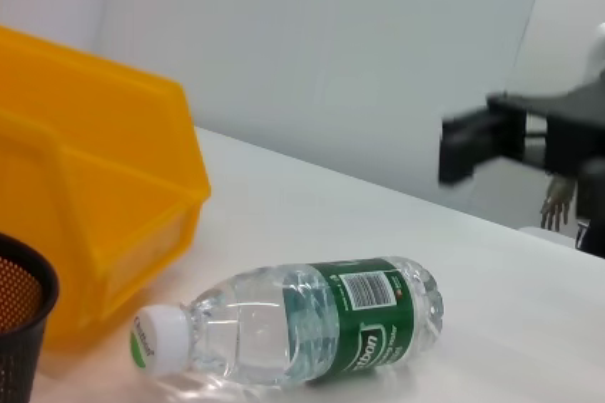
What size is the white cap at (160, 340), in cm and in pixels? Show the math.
Actual size ≈ 3.2 cm
Opposite edges: (160, 305), (160, 375)
Apparent size = 375 − 305 = 70 px
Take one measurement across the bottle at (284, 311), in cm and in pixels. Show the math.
Actual size ≈ 5.9 cm
Opposite edges: (279, 266), (293, 383)
Apparent size = √((293 − 279)² + (383 − 266)²) = 118 px
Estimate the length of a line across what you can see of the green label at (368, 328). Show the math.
Actual size ≈ 5.5 cm
Opposite edges: (360, 261), (373, 366)
Apparent size = √((373 − 360)² + (366 − 261)²) = 106 px
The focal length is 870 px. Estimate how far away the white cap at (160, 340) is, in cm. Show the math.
Depth = focal length × actual size ÷ apparent size = 870 × 3.2 ÷ 70 = 39.8 cm
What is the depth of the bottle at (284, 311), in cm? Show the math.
Depth = focal length × actual size ÷ apparent size = 870 × 5.9 ÷ 118 = 43.5 cm
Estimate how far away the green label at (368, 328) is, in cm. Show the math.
Depth = focal length × actual size ÷ apparent size = 870 × 5.5 ÷ 106 = 45.1 cm
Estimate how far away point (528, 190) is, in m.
2.576
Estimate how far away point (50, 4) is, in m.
0.774
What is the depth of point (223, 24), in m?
0.860
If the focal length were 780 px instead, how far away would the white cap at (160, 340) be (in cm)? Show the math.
Depth = focal length × actual size ÷ apparent size = 780 × 3.2 ÷ 70 = 35.7 cm
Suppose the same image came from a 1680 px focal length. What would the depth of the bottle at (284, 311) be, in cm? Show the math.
Depth = focal length × actual size ÷ apparent size = 1680 × 5.9 ÷ 118 = 84.0 cm
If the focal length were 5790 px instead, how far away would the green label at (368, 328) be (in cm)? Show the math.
Depth = focal length × actual size ÷ apparent size = 5790 × 5.5 ÷ 106 = 300.4 cm
